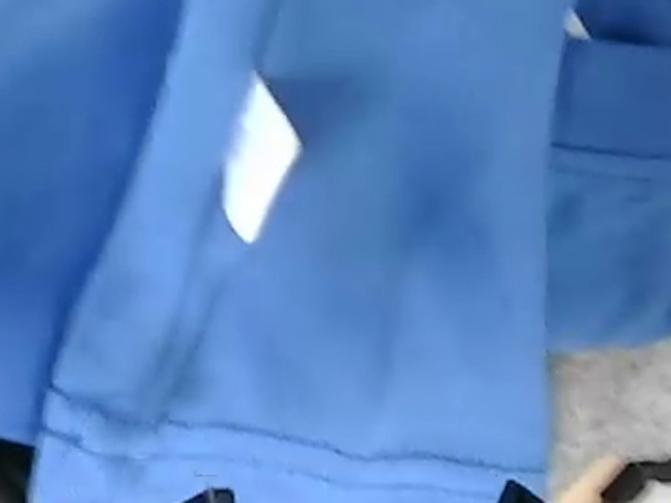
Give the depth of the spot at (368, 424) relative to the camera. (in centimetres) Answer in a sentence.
That's 16.4 centimetres.
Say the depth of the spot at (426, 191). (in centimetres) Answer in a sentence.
The spot at (426, 191) sits about 15.1 centimetres away.
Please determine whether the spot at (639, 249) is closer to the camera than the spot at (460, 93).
no
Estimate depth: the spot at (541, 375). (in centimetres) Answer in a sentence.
I'd estimate 17.2 centimetres.
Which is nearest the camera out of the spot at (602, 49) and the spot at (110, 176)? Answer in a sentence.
The spot at (110, 176) is the nearer one.
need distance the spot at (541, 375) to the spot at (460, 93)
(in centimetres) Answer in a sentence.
It comes to 6.2 centimetres.
